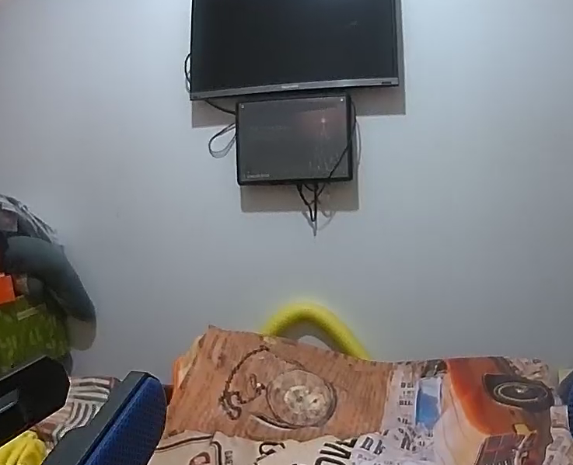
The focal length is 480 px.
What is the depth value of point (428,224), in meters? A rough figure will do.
~1.59 m
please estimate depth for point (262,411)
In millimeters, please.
~803 mm
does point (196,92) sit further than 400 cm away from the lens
nope
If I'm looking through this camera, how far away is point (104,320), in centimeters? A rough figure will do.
~189 cm
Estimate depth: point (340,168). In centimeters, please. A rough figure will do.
~157 cm
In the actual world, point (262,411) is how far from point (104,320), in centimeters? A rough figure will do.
~131 cm
